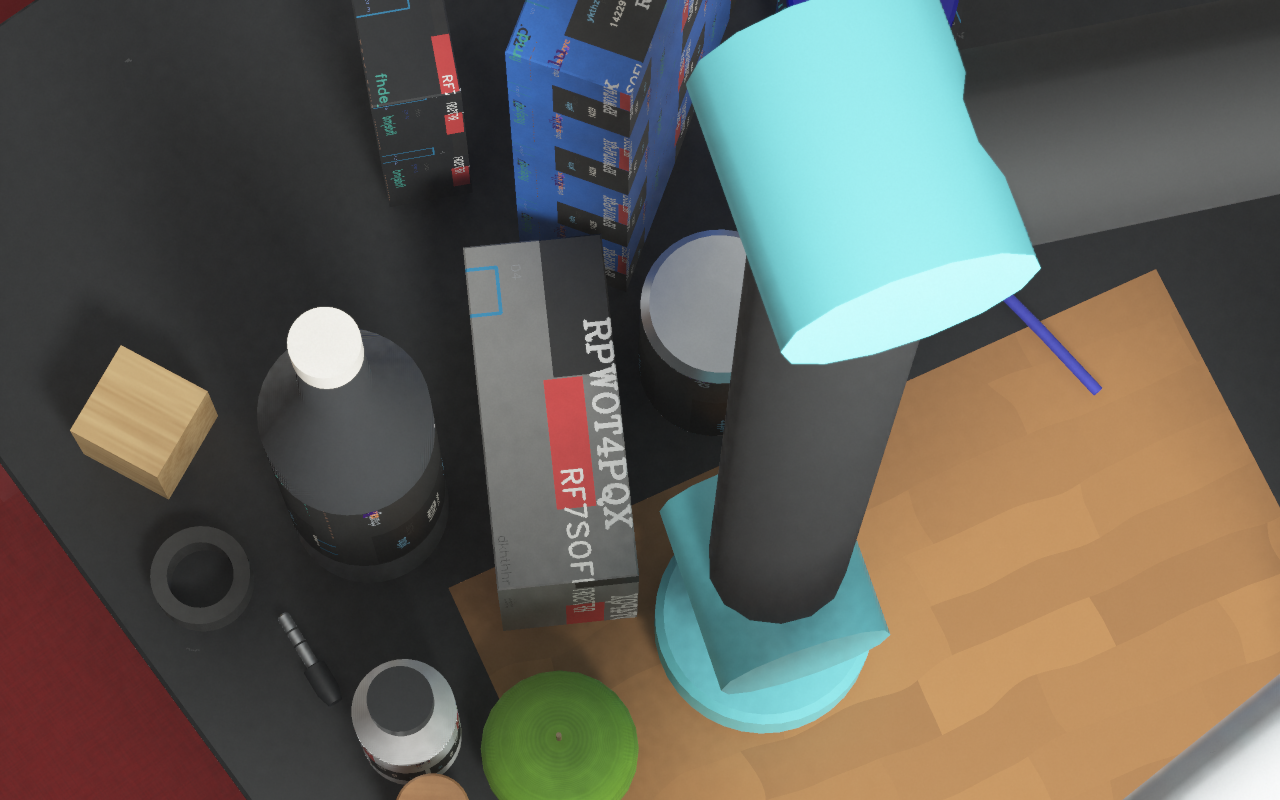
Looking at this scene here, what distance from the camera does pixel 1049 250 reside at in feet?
5.845

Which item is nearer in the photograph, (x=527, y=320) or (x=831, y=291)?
(x=831, y=291)

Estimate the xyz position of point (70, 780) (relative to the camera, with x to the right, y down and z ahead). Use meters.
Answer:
(-0.399, 0.266, 2.519)

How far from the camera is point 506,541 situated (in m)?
1.640

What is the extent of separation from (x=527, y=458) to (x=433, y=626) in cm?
12.6

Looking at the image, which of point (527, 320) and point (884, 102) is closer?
point (884, 102)

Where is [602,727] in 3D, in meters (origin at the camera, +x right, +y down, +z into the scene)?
(-0.017, 0.151, 1.656)

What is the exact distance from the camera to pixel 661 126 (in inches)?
65.38

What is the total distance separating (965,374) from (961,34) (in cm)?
17.7

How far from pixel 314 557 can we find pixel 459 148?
20.8cm

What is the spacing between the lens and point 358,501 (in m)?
1.567

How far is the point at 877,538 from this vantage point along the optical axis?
1.744 metres

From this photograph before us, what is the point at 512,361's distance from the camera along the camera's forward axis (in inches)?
65.39

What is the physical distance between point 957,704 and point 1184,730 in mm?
109

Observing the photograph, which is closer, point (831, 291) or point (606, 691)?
point (831, 291)

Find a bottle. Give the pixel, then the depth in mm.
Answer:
[354, 448], 1530 mm

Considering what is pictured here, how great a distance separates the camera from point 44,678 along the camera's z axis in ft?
8.321

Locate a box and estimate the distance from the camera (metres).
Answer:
[414, 98], 1.638 metres

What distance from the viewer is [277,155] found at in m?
1.790
